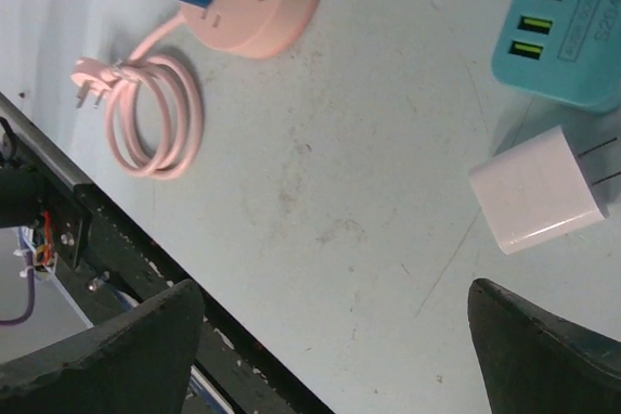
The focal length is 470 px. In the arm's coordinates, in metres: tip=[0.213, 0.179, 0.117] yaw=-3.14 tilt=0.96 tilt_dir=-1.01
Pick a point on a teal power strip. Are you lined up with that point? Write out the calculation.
Teal power strip: at (585, 13)
Going straight down, the gripper lands at: (469, 244)
Error right in the picture ≈ 0.055 m
Error up in the picture ≈ 0.094 m
Picture right, in the arm's axes = (cos(yaw), sin(yaw)) = (cos(-3.14), sin(-3.14)) = (-1.000, -0.002)
Picture up, in the arm's axes = (-sin(yaw), cos(yaw)) = (0.002, -1.000)
Move = error right · picture right + error up · picture up = 0.055 · (-1.000, -0.002) + 0.094 · (0.002, -1.000) = (-0.055, -0.094) m
New position = tip + move = (0.213, 0.179) + (-0.055, -0.094) = (0.158, 0.085) m
Distance to move = √((-0.055)² + (-0.094)²) = 0.109 m
Lined up (within 0.02 m)? 0.109 ≥ 0.02, so no
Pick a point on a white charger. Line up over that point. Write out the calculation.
White charger: at (533, 191)
Going straight down, the gripper lands at: (469, 244)
Error right in the picture ≈ 0.038 m
Error up in the picture ≈ 0.028 m
Picture right, in the arm's axes = (cos(yaw), sin(yaw)) = (cos(-3.14), sin(-3.14)) = (-1.000, -0.002)
Picture up, in the arm's axes = (-sin(yaw), cos(yaw)) = (0.002, -1.000)
Move = error right · picture right + error up · picture up = 0.038 · (-1.000, -0.002) + 0.028 · (0.002, -1.000) = (-0.038, -0.028) m
New position = tip + move = (0.213, 0.179) + (-0.038, -0.028) = (0.175, 0.151) m
Distance to move = √((-0.038)² + (-0.028)²) = 0.047 m
Lined up before the move (within 0.02 m)? 0.047 ≥ 0.02, so no
